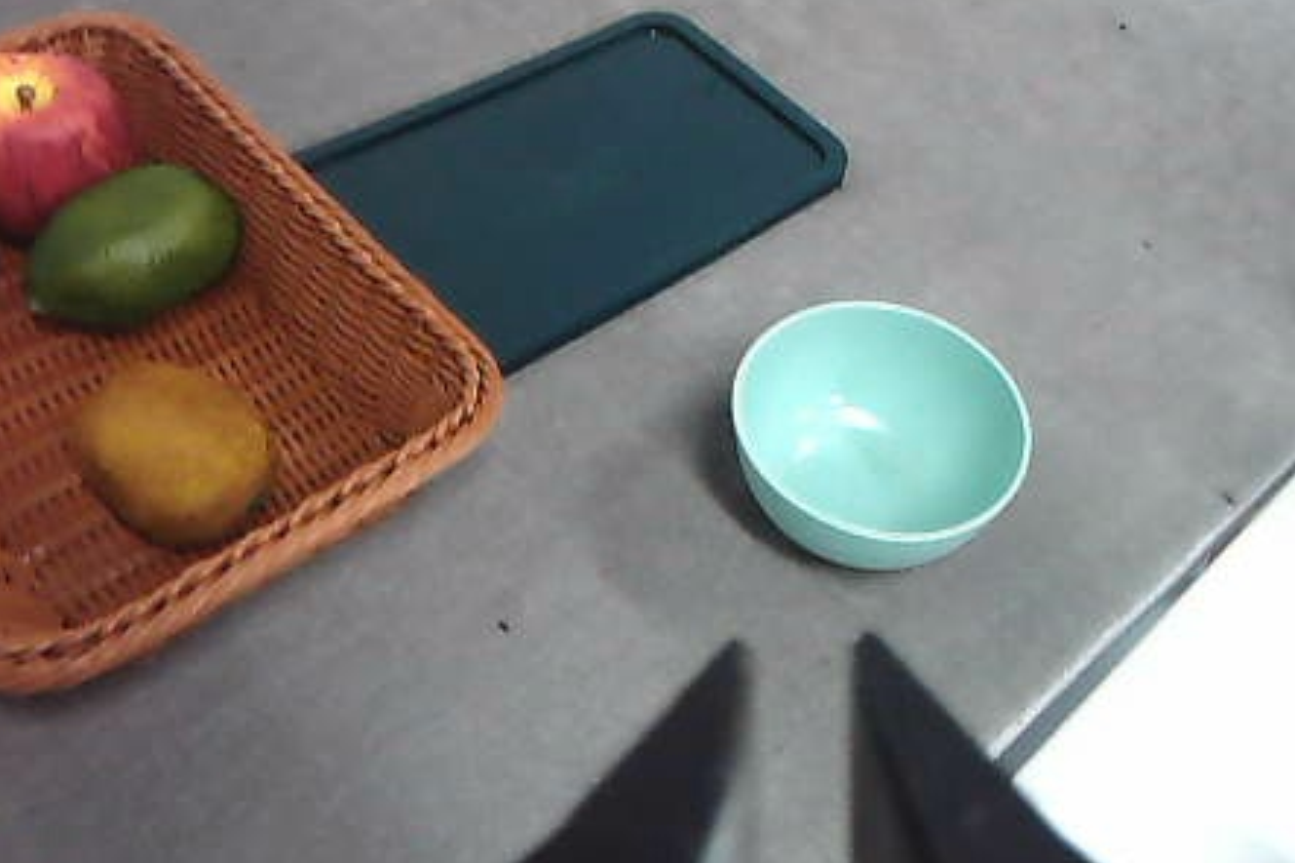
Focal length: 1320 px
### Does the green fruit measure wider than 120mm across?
nope

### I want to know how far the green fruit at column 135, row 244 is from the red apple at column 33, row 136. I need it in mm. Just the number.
59

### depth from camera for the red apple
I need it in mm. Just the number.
519

